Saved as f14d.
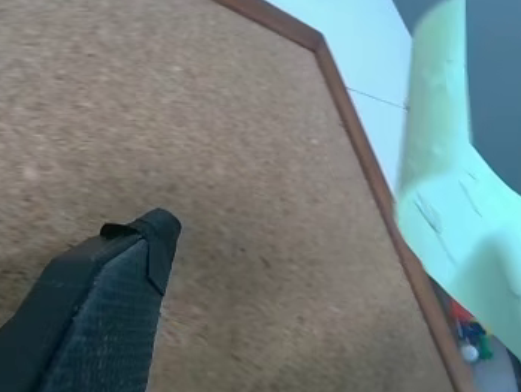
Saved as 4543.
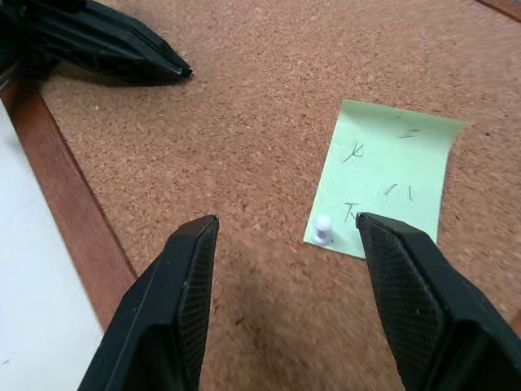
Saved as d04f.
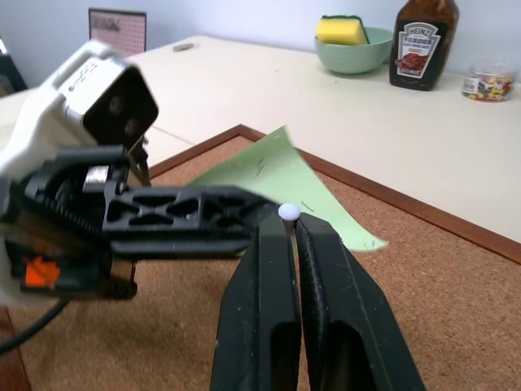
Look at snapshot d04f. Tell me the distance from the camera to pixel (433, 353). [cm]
about 16.6cm
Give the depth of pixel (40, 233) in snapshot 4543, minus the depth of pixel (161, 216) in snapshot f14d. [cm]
2.2cm
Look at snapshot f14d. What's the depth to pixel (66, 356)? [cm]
about 6.7cm
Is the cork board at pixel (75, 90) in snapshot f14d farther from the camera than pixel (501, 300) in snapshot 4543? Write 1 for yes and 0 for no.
1
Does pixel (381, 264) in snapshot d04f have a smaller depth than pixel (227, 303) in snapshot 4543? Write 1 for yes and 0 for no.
0
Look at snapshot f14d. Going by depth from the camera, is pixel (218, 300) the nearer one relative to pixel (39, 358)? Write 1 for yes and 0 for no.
0
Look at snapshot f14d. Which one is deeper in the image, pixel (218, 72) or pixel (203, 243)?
pixel (218, 72)
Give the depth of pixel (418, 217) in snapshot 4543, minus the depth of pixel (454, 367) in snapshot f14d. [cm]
-12.4cm
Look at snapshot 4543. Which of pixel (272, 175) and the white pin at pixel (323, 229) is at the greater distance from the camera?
pixel (272, 175)
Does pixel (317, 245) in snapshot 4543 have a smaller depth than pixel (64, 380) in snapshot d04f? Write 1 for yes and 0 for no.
1
